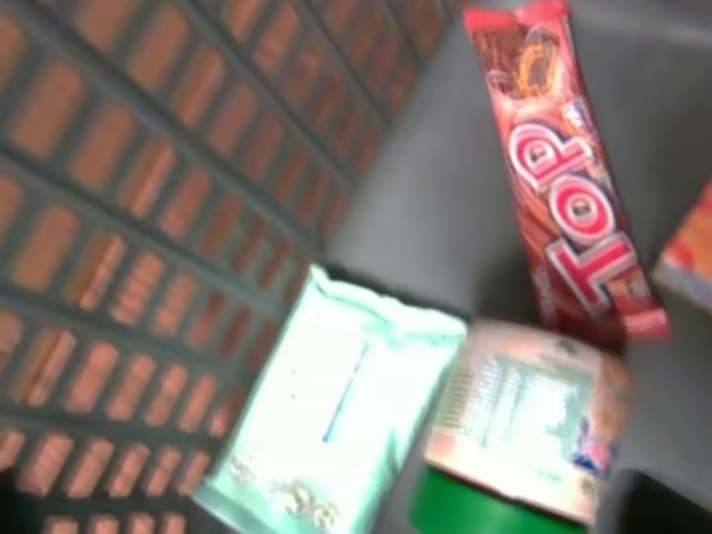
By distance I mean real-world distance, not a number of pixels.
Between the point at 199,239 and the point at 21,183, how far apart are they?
0.079m

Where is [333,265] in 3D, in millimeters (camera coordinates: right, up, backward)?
(-12, 1, -332)

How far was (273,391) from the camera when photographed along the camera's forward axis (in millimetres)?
307

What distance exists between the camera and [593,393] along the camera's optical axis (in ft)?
0.715

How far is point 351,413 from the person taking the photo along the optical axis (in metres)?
0.291

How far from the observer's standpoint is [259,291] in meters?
0.297

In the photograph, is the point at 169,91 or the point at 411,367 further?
the point at 411,367

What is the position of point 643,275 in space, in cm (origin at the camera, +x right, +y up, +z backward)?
(12.3, -0.4, -28.8)

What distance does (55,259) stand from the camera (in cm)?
20.3

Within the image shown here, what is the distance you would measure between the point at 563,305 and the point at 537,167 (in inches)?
2.67

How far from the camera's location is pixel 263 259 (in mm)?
290

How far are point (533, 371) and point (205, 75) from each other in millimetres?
151

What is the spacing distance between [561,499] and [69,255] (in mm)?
175

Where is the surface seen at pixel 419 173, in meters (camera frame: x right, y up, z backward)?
(0.032, 0.048, -0.340)

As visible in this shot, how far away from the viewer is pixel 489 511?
20.4 cm

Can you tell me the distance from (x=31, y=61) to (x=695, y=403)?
27.3 centimetres

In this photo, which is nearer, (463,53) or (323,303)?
(323,303)

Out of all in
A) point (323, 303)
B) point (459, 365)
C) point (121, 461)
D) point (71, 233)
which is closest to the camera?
point (71, 233)

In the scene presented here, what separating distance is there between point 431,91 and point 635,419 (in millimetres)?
186

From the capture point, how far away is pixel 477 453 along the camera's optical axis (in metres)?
0.213

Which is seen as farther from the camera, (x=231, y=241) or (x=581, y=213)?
(x=581, y=213)

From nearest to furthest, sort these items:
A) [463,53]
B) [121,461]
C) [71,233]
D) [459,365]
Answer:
1. [71,233]
2. [459,365]
3. [121,461]
4. [463,53]

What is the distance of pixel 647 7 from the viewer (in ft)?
1.074
